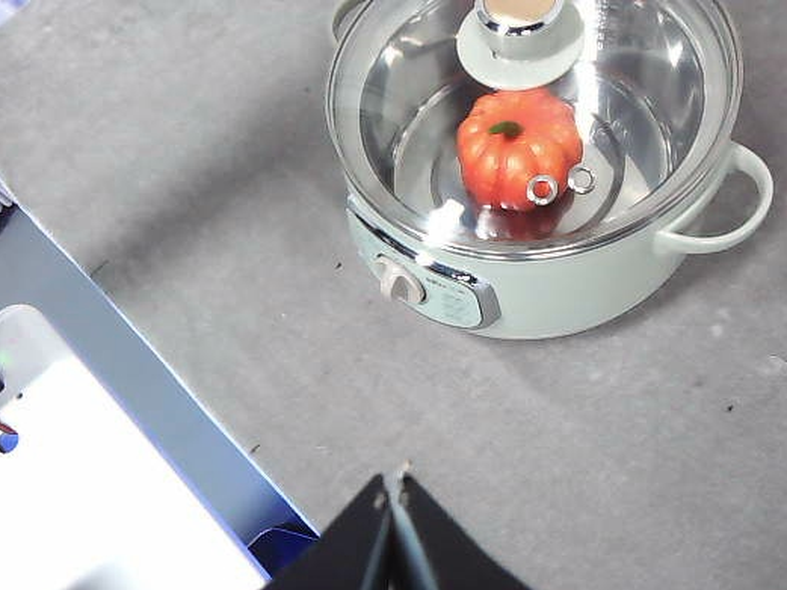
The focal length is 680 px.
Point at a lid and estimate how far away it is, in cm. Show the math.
Location: (532, 115)
Opposite edges: (331, 129), (728, 129)
Span in the image = 728 - 331 = 397 px
Actual span: about 22.9 cm
Depth = focal length * actual span / span in the image = 680 * 22.9 / 397 = 39.2 cm
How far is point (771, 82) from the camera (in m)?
0.527
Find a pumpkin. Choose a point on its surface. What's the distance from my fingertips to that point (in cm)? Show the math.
Where the fingertips would meet: at (392, 491), depth: about 13.4 cm
Pumpkin: at (520, 148), depth: about 42.6 cm
Forward = object depth - fingertip depth = 42.6 - 13.4 = 29.2 cm
Right of the fingertips: about 8.0 cm
Down from the fingertips: about -15.8 cm
Straight-line distance = sqrt(forward^2 + right^2 + down^2) = sqrt(29.2^2 + 8.0^2 + (-15.8)^2) = 34.2 cm
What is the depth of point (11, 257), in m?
1.544
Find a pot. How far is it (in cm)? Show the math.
Location: (562, 287)
Opposite edges: (343, 170), (769, 170)
Span in the image = 769 - 343 = 426 px
Actual span: about 23.9 cm
Depth = focal length * actual span / span in the image = 680 * 23.9 / 426 = 38.2 cm
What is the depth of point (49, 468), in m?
0.525
